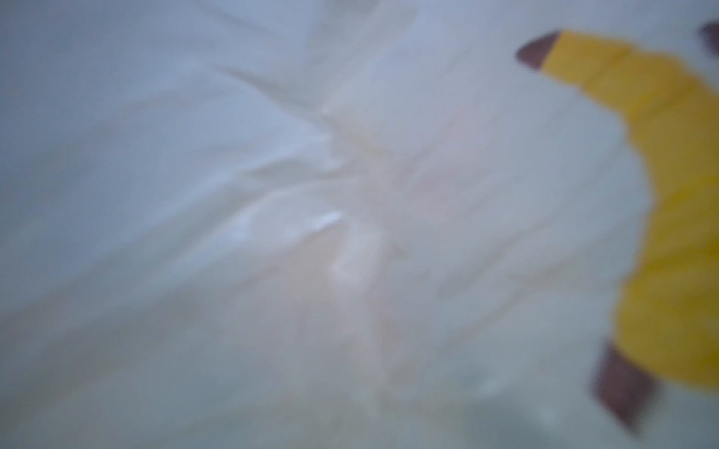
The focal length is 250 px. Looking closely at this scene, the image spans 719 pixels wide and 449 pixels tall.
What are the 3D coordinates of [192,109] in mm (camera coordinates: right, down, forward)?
(-105, -66, 161)

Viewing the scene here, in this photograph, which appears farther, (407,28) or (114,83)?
(407,28)

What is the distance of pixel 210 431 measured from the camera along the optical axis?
6.1 cm

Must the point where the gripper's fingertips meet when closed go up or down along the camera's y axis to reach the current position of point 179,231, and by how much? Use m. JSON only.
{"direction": "up", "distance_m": 0.044}

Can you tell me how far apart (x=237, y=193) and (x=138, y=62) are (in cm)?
8.7

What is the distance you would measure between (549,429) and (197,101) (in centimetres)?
37.8

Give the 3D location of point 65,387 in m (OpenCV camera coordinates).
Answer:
(-0.178, 0.096, 0.153)

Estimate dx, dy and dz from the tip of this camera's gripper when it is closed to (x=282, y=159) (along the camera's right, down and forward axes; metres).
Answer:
(-0.054, -0.093, 0.092)

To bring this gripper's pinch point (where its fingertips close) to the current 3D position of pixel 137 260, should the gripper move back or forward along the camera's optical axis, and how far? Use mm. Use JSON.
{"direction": "forward", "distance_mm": 67}

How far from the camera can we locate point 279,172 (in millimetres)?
187

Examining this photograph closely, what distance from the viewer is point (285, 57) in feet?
0.58

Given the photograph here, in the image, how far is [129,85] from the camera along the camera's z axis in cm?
14.8

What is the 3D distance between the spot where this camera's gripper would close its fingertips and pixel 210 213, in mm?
138

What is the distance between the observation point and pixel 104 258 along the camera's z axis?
0.507 feet

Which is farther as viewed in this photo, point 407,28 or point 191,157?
point 407,28

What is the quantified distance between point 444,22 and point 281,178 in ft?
0.62

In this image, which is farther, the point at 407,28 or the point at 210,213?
the point at 407,28

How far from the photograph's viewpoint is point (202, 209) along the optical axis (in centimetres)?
17.0

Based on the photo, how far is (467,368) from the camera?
81 mm

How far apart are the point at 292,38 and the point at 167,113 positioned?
0.10m

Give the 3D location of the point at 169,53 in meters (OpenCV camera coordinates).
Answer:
(-0.113, -0.095, 0.152)

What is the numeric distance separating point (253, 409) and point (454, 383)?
0.538 feet

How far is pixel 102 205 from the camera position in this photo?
15.1 cm

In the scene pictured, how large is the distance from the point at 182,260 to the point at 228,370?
0.09 meters

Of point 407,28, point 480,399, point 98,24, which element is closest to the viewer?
point 480,399

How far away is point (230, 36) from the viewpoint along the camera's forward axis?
162mm

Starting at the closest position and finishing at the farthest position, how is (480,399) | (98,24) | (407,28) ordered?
(480,399) < (98,24) < (407,28)
